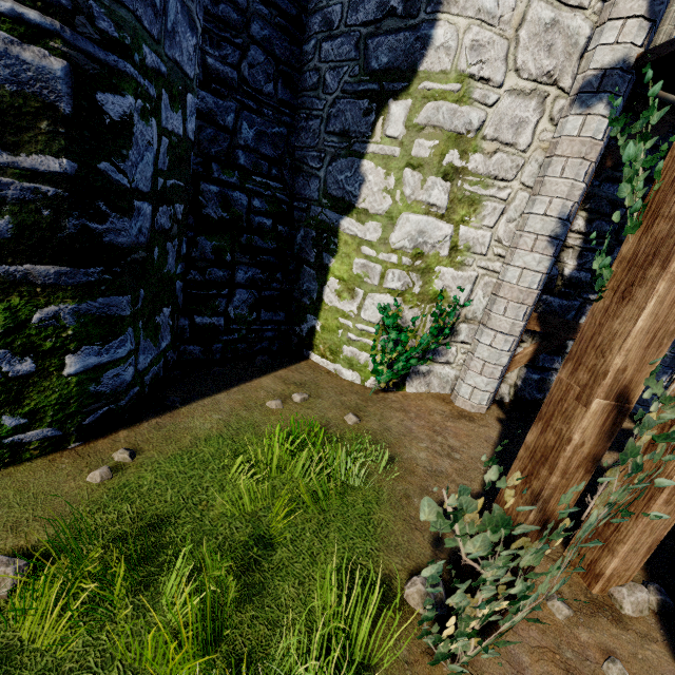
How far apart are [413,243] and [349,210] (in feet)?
4.06

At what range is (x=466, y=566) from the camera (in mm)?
2771

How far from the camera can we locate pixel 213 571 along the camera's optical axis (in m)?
2.55

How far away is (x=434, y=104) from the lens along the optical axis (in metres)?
4.58

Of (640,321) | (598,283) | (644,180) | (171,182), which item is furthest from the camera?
(644,180)

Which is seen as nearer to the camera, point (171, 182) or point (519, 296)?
point (171, 182)

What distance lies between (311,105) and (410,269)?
3.33m

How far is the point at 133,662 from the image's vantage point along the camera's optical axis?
1987 mm

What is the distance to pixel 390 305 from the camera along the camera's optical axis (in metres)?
5.48

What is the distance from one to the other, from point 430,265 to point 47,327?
4691mm

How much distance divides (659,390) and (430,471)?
293 cm

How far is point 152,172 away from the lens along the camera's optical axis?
3412 mm

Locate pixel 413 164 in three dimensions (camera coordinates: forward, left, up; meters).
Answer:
(4.84, -1.10, 2.49)

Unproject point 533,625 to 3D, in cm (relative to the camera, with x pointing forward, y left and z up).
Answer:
(269, -156, -230)

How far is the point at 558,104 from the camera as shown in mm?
4609

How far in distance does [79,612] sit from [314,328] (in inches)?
189

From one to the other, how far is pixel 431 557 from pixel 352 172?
525 centimetres

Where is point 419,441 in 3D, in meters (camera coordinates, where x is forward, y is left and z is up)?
(4.74, -1.15, -1.46)

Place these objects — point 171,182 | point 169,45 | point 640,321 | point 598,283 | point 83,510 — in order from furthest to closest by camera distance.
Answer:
point 171,182 > point 169,45 > point 83,510 > point 598,283 > point 640,321

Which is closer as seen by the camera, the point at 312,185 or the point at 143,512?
the point at 143,512

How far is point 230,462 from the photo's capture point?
3598mm

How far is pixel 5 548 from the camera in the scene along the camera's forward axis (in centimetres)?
238
